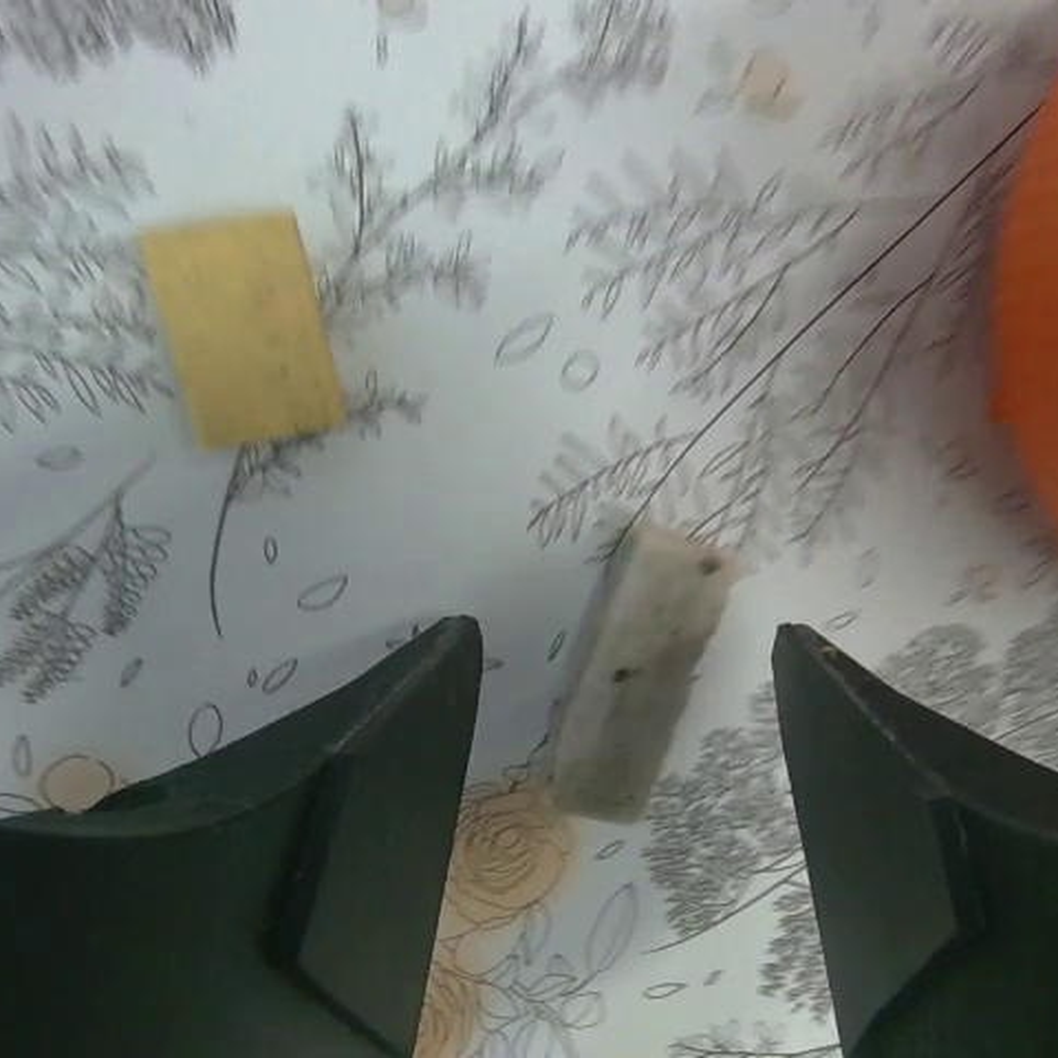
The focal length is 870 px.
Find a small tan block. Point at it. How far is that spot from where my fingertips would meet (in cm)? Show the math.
Where the fingertips would meet: pixel (625, 641), depth ≈ 14.9 cm
Small tan block: pixel (232, 281), depth ≈ 12.4 cm
Forward = object depth − fingertip depth = 12.4 − 14.9 = -2.5 cm
Right of the fingertips ≈ -5.7 cm
Down from the fingertips ≈ -5.5 cm
Straight-line distance = √(forward² + right² + down²) = √((-2.5)² + (-5.7)² + (-5.5)²) = 8.3 cm
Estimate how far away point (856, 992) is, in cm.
9.7
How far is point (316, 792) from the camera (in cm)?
7.8
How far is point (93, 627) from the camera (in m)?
0.138
